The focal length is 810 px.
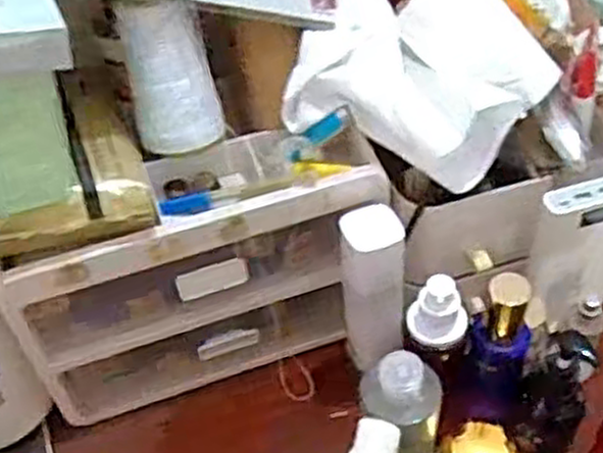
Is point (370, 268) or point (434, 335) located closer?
point (434, 335)

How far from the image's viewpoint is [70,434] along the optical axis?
0.645 m

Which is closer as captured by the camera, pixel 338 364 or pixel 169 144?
pixel 169 144

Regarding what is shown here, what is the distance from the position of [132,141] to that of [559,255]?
0.327m

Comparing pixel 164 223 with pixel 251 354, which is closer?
pixel 164 223

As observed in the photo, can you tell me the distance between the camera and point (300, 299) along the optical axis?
0.646 m

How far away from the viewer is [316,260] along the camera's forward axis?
604 millimetres

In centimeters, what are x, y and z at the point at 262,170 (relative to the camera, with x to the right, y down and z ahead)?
(-2.7, -3.8, 59.5)

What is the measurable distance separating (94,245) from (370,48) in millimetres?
229

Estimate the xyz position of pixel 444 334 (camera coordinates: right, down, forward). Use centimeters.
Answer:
(9.5, 7.1, 53.1)

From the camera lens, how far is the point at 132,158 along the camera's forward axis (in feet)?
1.847

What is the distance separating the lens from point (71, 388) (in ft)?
2.014

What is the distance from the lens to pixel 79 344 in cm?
59.1

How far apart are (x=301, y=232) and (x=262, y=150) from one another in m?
0.064

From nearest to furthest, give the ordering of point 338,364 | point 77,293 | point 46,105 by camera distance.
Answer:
point 46,105 → point 77,293 → point 338,364

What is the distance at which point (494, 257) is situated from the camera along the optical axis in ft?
2.139

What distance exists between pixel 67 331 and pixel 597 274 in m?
0.404

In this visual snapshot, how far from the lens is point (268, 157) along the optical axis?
593 millimetres

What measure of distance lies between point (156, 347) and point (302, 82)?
228mm

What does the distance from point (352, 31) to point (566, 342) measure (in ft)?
0.850

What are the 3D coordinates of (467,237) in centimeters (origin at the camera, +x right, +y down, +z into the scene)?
(13.6, 0.9, 66.0)

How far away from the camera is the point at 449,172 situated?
56.8cm

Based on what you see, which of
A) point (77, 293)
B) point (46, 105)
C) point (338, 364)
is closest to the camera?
point (46, 105)
